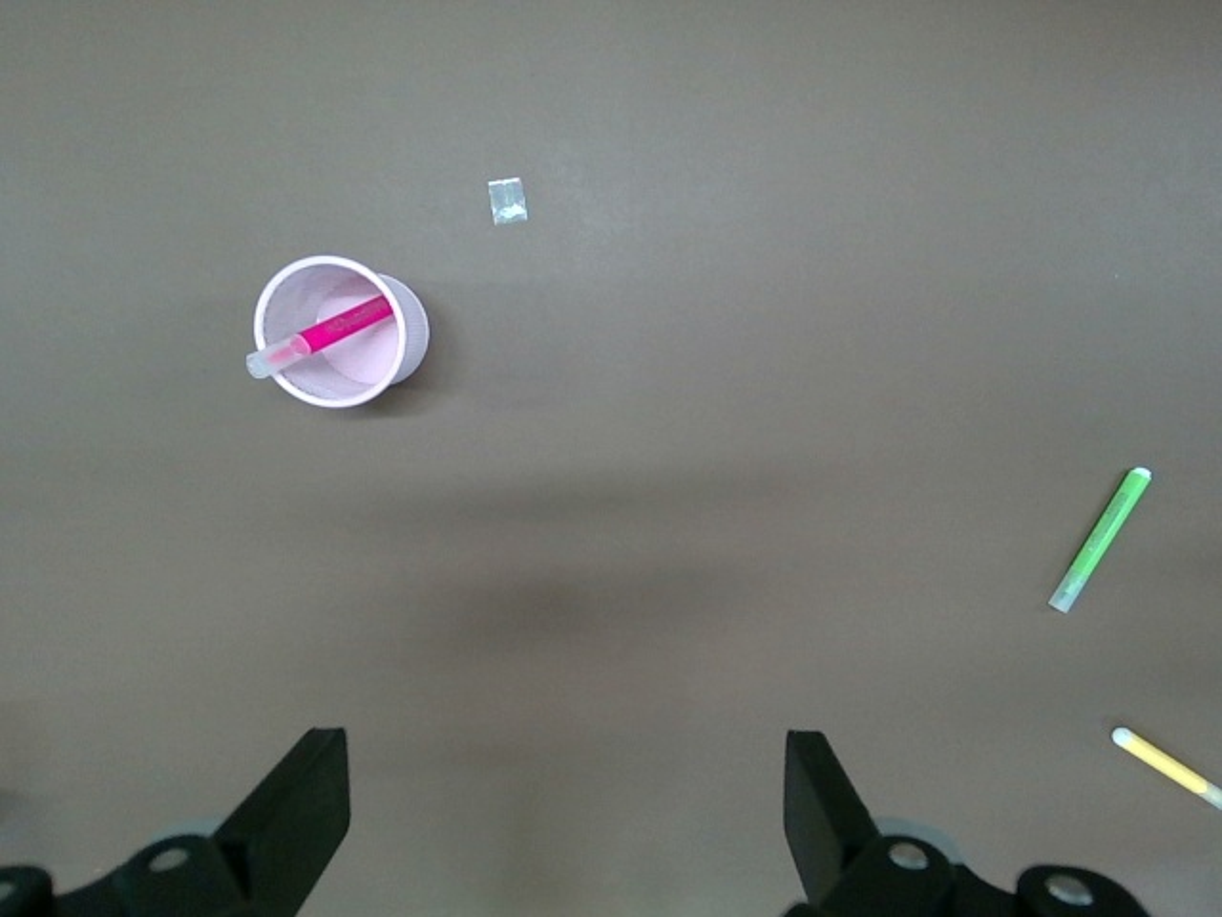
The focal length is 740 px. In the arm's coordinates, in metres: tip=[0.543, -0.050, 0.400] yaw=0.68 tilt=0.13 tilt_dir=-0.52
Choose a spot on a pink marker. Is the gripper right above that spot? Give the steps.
Pink marker: pixel (270, 362)
Where the gripper would land: (577, 437)
Offset right in the image ≈ -0.183 m
Offset up in the image ≈ 0.067 m
Image right, in the arm's axes = (cos(yaw), sin(yaw)) = (cos(0.68), sin(0.68)) = (0.778, 0.629)
Image up, in the arm's axes = (-sin(yaw), cos(yaw)) = (-0.629, 0.778)
Move = offset right × image right + offset up × image up = -0.183 × (0.778, 0.629) + 0.067 × (-0.629, 0.778) = (-0.185, -0.063) m
Target = tip + move = (0.543, -0.050) + (-0.185, -0.063) = (0.358, -0.113) m
Distance to move = √((-0.185)² + (-0.063)²) = 0.195 m
Lined up (within 0.02 m)? 0.195 ≥ 0.02, so no
